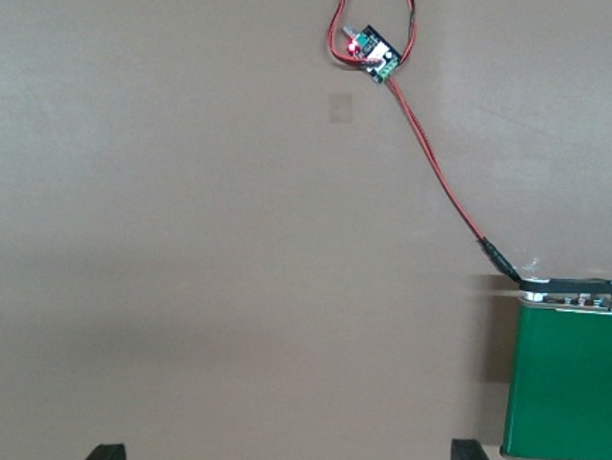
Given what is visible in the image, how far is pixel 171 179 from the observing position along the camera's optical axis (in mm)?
571

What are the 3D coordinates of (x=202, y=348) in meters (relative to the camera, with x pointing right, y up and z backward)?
(-0.110, -0.127, -0.586)

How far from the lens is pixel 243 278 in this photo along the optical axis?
57.8 centimetres

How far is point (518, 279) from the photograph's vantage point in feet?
1.860

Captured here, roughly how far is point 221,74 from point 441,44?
0.225 meters

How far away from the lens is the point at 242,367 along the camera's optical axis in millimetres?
587

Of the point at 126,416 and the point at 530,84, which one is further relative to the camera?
the point at 126,416

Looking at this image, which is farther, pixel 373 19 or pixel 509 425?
pixel 373 19

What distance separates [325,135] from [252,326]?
0.214 m

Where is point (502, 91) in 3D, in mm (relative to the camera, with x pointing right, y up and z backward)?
(202, 142, -557)

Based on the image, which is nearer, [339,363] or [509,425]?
[509,425]

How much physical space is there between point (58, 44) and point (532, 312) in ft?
1.754

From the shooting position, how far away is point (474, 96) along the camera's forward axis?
21.96 inches

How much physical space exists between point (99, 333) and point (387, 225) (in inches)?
12.84

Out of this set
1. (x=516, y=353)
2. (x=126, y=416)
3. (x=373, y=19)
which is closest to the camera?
(x=516, y=353)

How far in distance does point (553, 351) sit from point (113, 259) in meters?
0.451

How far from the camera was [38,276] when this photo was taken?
0.582 m

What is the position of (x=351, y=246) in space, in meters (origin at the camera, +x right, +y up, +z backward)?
(0.048, -0.018, -0.573)

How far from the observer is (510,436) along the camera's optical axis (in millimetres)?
518

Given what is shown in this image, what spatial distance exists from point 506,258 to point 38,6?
1.775 feet

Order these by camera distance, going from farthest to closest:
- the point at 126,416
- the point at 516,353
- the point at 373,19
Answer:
the point at 126,416, the point at 373,19, the point at 516,353

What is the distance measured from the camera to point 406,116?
22.07 inches

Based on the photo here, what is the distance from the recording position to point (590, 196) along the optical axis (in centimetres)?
56.3
